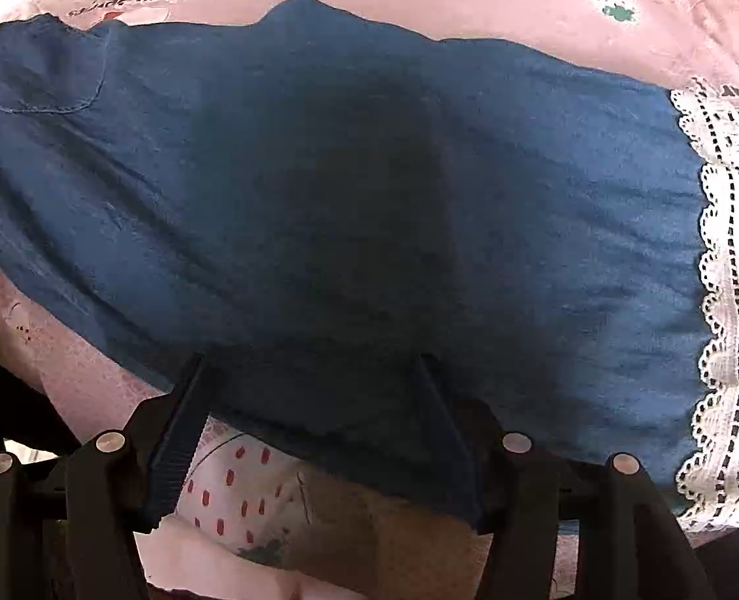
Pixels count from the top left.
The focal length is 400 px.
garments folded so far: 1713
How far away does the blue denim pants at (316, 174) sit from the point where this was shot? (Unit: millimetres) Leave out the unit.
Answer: 137
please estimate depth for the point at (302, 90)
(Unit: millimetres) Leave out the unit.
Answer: 152
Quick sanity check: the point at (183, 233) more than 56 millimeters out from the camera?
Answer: Yep
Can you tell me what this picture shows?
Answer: A blue garment with white lace along one edge lies spread out on a pink patterned cloth, with two black gripper jaws reaching in from the bottom.
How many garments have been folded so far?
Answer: 1713 garments
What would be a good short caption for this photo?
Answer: A robot gripper hovers over a lace-trimmed blue garment.
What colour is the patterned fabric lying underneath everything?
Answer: Mostly pale pink
